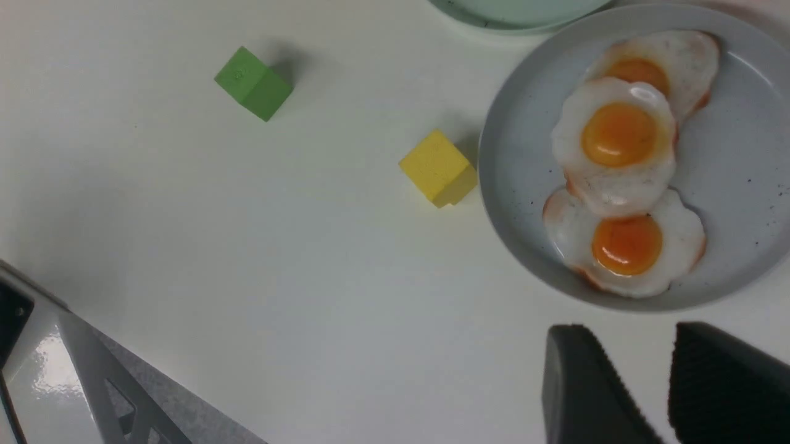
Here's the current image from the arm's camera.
1. Say the fried egg at x=632, y=253 is blown rightward. Does it drift toward the middle or the edge of the image?
(A) the edge
(B) the middle
(A) the edge
2. If you widened the canvas to add room next to the green cube at x=248, y=79 on the side away from the fried egg at x=632, y=253, which edge would you extend, right or left?
(A) left
(B) right
(A) left
3. If pixels are streamed from the bottom row upward, does the green cube at x=248, y=79 arrive after the fried egg at x=632, y=253?
(A) no
(B) yes
(B) yes
4. If the image is read out row by row starting from the top, is the green cube at x=248, y=79 reached after the fried egg at x=632, y=253?
(A) yes
(B) no
(B) no
